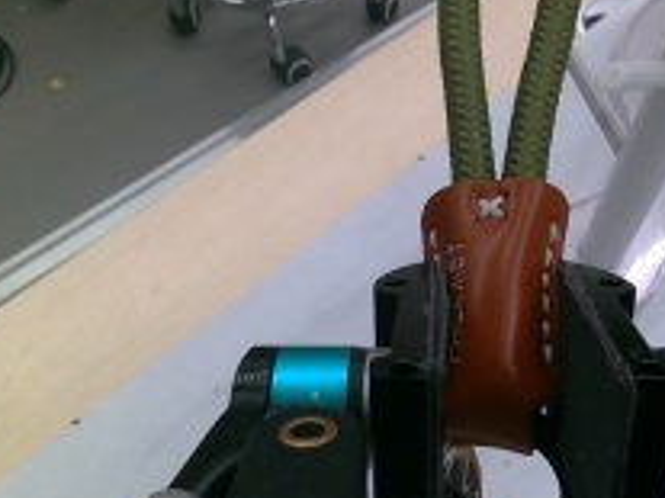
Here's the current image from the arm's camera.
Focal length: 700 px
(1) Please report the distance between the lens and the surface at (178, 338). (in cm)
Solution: about 34.0 cm
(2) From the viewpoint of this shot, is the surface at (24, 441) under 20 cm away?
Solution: nope
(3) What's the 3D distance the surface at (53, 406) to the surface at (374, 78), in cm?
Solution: about 24.0 cm
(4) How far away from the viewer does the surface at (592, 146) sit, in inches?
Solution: about 13.2 in
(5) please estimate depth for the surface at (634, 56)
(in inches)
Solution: about 14.1 in
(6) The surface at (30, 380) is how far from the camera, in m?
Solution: about 0.339 m
